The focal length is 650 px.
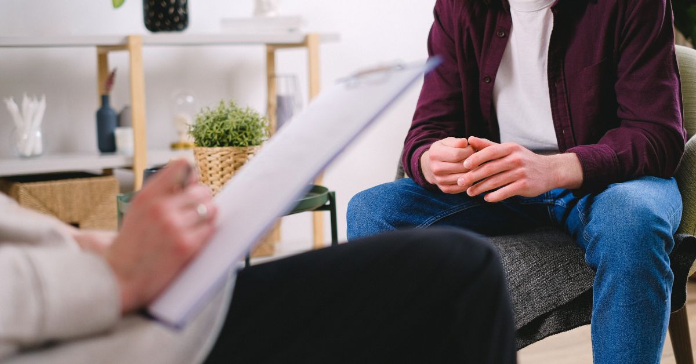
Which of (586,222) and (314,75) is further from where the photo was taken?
(314,75)

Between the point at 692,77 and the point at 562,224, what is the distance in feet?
1.59

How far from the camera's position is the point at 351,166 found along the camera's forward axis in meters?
2.84

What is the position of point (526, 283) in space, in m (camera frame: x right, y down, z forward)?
(0.30, 0.17, 1.10)

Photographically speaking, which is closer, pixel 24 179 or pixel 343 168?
pixel 24 179

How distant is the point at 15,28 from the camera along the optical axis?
7.15 ft

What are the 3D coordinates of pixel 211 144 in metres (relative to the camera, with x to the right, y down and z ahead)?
(-0.30, -0.08, 1.44)

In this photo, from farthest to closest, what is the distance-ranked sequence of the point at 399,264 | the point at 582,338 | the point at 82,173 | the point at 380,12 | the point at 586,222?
the point at 380,12
the point at 82,173
the point at 582,338
the point at 586,222
the point at 399,264

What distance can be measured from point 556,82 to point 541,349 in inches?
32.1

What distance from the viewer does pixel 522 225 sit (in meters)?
1.31

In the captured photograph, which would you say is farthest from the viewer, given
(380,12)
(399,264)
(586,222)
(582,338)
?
(380,12)

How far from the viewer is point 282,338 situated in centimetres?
55

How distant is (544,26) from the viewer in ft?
4.47

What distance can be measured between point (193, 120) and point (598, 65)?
5.15 feet

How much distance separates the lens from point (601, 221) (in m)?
1.03

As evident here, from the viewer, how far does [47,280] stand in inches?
16.8

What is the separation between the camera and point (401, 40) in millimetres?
2857

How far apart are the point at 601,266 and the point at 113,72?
169cm

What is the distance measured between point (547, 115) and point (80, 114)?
1.68m

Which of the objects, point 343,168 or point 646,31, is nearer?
point 646,31

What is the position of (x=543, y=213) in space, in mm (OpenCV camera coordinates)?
(394, 62, 1305)

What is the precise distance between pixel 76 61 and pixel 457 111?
4.91 ft

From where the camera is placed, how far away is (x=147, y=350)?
0.47 metres
